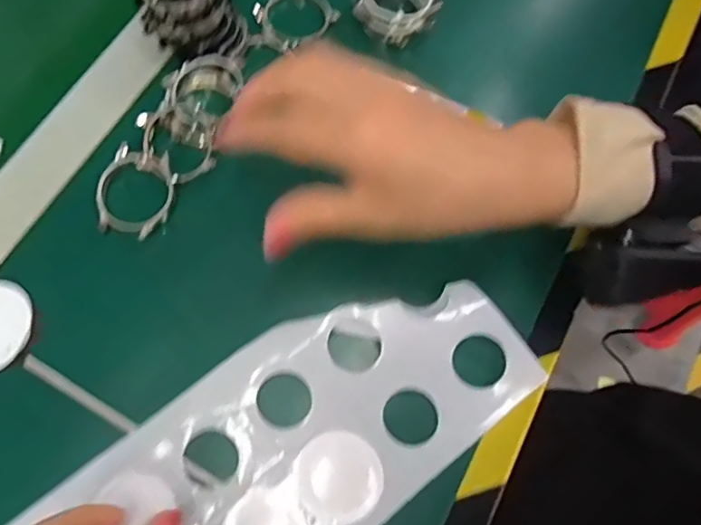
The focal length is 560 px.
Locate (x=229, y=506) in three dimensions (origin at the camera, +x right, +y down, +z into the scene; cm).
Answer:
(-6.0, 12.1, 28.4)

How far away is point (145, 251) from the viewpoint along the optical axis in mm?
339

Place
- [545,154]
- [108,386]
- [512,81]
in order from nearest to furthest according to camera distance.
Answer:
[545,154], [108,386], [512,81]

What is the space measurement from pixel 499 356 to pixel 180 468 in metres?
0.175

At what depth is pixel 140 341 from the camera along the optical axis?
0.332 metres

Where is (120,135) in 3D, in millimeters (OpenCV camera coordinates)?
(-141, -78, 336)

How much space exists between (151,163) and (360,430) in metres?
0.197

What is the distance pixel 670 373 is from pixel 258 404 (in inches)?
37.97

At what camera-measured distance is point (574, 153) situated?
0.255 meters

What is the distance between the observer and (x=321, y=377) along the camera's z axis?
0.301 metres

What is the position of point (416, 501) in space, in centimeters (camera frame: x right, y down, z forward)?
(3.2, 11.9, 29.1)

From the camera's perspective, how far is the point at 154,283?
1.116ft

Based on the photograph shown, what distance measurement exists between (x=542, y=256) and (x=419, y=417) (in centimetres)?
12.3

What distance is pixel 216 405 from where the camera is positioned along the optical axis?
295mm

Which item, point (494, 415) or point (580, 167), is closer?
point (580, 167)

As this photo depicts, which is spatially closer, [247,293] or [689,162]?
[689,162]

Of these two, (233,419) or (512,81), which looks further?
(512,81)

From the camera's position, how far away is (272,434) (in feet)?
0.965

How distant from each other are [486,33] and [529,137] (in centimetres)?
53.5

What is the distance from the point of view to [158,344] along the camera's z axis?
336mm

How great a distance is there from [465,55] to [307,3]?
1.468ft

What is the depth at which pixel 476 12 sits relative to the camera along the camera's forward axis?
2.351 feet

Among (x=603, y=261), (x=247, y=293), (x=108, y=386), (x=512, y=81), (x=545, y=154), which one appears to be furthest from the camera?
(x=512, y=81)
